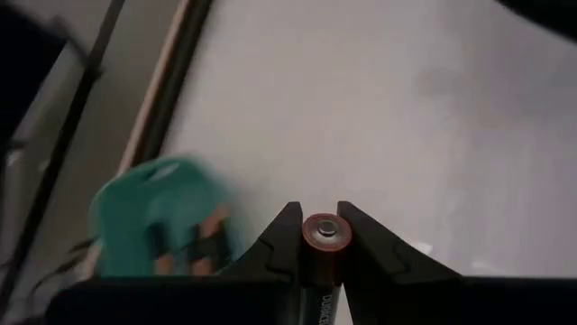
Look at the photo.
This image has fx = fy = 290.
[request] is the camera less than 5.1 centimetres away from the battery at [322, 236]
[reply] No
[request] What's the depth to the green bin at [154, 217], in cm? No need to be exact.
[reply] 28 centimetres
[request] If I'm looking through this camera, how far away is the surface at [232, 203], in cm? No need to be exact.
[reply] 28 centimetres
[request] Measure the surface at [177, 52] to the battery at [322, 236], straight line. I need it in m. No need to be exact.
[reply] 0.29 metres
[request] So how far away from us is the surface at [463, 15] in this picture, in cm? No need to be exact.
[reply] 28 centimetres
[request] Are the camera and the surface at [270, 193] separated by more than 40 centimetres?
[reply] No
